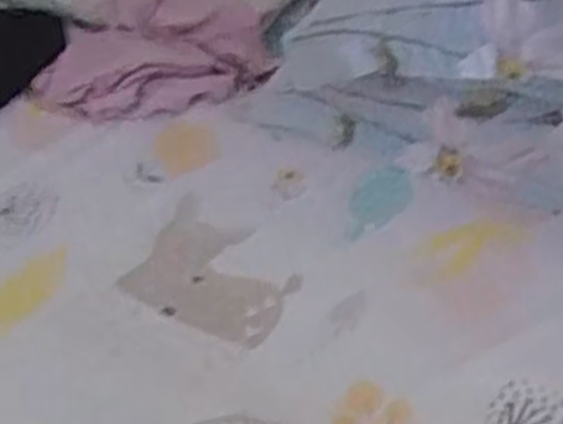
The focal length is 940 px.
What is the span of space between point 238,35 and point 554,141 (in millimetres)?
418

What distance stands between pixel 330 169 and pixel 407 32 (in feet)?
0.57

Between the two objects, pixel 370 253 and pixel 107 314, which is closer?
pixel 107 314

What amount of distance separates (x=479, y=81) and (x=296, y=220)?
234 mm

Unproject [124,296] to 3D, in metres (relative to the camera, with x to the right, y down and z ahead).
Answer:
(-0.151, 0.082, 0.892)

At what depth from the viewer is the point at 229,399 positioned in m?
0.82

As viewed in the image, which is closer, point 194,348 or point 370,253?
point 194,348

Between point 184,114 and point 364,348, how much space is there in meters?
0.40

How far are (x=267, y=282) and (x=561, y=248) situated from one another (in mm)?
302

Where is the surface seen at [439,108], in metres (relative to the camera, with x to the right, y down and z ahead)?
(0.168, -0.110, 1.017)

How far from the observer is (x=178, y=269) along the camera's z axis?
36.98 inches

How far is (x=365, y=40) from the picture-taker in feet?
3.21

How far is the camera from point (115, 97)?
44.09 inches

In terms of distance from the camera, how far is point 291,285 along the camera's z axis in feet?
3.05

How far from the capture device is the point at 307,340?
89.0 cm

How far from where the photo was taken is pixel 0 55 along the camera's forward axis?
1.25 metres

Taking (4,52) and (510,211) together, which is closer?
(510,211)

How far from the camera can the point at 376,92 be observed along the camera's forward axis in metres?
1.04

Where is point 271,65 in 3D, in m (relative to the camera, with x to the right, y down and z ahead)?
(-0.013, -0.185, 1.183)

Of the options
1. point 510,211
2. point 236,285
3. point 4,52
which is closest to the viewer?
point 236,285

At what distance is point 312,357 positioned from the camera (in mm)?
876

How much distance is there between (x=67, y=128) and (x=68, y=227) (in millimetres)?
159

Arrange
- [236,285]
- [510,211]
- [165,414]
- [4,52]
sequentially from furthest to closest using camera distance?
[4,52] → [510,211] → [236,285] → [165,414]
